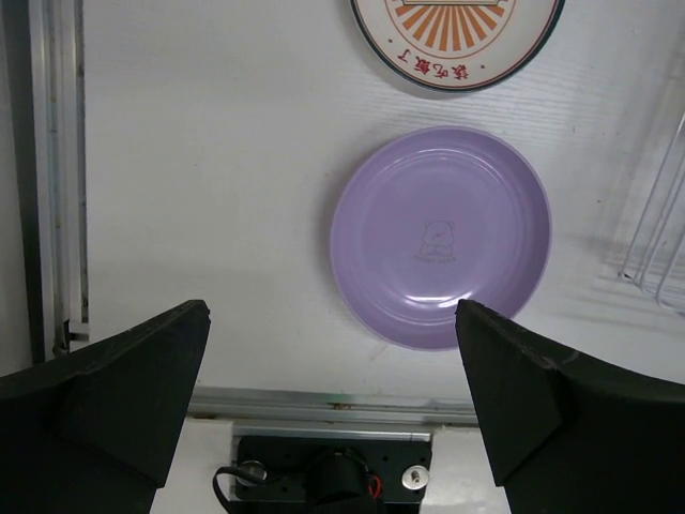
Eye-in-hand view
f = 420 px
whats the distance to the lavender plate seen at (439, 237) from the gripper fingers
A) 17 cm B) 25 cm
B)
